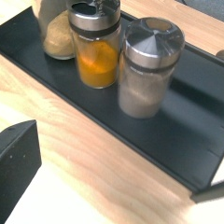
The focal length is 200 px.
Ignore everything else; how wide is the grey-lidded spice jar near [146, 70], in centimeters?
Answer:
roughly 5.7 cm
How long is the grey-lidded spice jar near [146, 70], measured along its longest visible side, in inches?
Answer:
4.8 in, roughly.
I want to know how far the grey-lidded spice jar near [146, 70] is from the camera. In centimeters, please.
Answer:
Roughly 20.5 cm from the viewpoint.
